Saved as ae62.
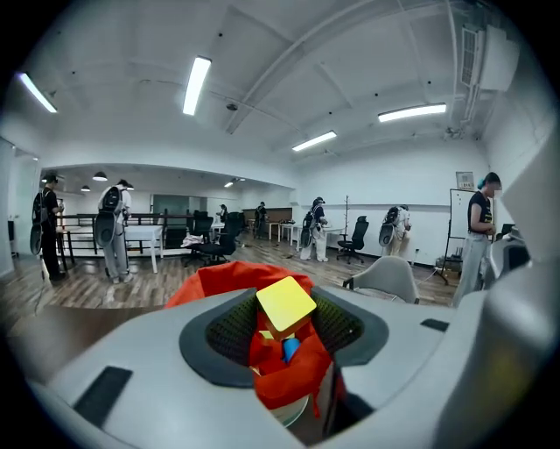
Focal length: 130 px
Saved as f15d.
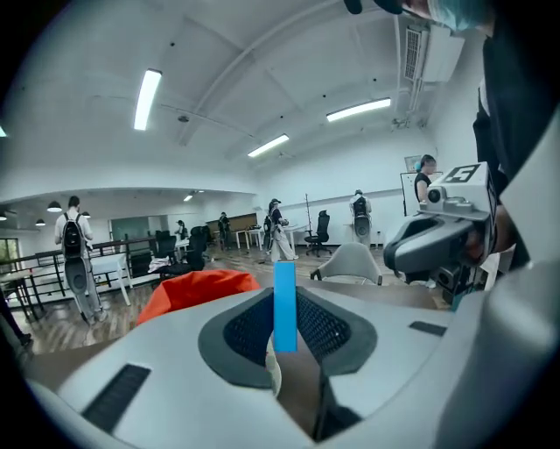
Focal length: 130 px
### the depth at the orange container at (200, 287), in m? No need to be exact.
0.2m.

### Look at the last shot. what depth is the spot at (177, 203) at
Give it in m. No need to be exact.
4.8m.

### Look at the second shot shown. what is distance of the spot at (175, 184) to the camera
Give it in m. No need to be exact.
2.7m.

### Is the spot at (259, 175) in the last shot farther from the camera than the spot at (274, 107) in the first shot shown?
Yes.

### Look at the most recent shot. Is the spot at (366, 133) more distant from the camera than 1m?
Yes.

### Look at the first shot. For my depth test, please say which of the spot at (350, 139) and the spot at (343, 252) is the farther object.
The spot at (343, 252).

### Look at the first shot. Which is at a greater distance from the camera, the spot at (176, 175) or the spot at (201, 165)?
The spot at (176, 175).

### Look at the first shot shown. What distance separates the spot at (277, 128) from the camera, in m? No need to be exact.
3.1m.

